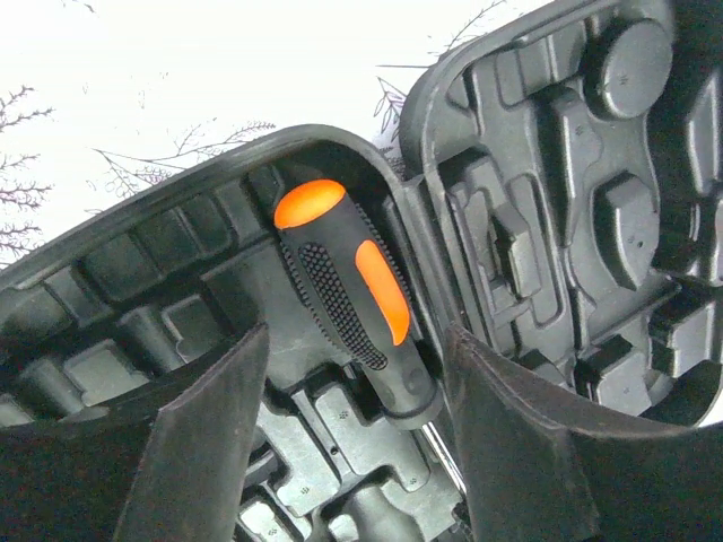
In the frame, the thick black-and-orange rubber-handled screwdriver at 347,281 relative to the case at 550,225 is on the left.
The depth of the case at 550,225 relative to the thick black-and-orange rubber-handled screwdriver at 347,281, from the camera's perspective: farther.
